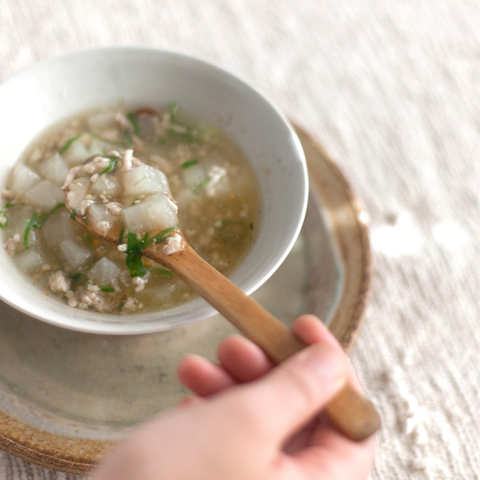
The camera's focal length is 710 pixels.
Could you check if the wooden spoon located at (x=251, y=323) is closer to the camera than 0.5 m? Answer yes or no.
yes

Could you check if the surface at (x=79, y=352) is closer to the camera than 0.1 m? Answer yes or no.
no

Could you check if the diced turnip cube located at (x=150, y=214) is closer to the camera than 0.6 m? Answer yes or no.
yes

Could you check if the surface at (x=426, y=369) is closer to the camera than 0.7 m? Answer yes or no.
yes

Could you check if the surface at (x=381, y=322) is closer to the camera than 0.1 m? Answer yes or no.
no

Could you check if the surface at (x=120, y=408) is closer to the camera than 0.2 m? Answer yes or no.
no

